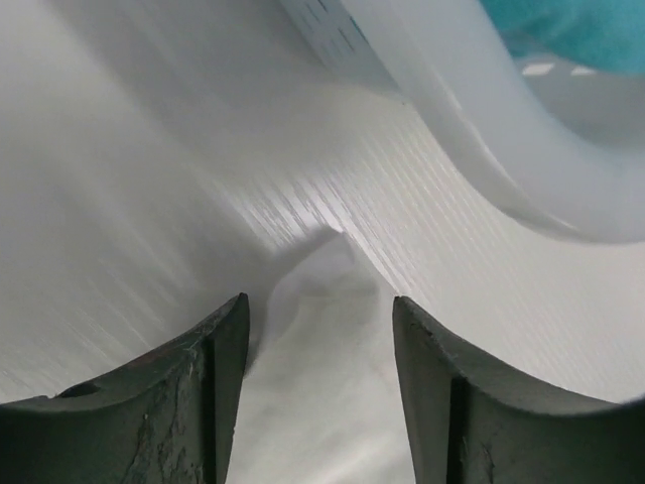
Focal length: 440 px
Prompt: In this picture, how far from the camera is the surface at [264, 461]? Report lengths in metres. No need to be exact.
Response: Around 0.16 metres.

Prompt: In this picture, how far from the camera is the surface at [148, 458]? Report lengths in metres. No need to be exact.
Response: Around 0.07 metres.

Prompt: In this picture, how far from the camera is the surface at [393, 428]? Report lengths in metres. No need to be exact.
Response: Around 0.18 metres.

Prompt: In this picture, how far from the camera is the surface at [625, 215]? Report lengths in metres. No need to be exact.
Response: Around 0.06 metres.

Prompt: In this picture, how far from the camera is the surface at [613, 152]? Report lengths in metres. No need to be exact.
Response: Around 0.06 metres.

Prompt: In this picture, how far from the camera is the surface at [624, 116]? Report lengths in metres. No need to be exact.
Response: Around 0.07 metres.

